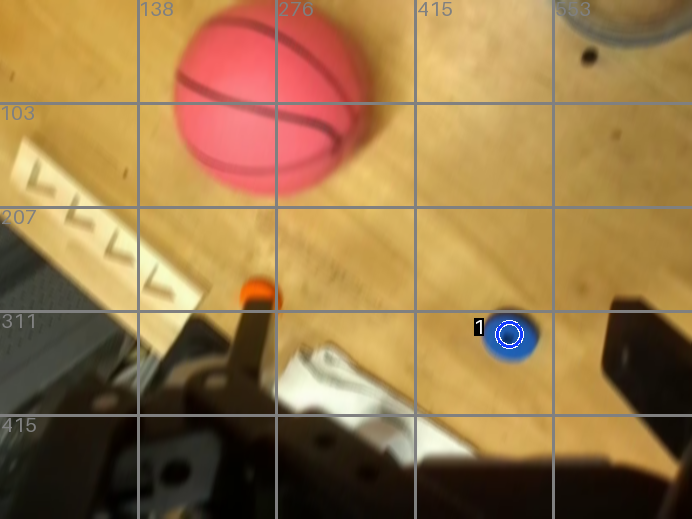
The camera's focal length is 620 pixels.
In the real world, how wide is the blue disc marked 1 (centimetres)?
~3.9 centimeters.
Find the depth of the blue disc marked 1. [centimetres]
~44.1 centimeters.
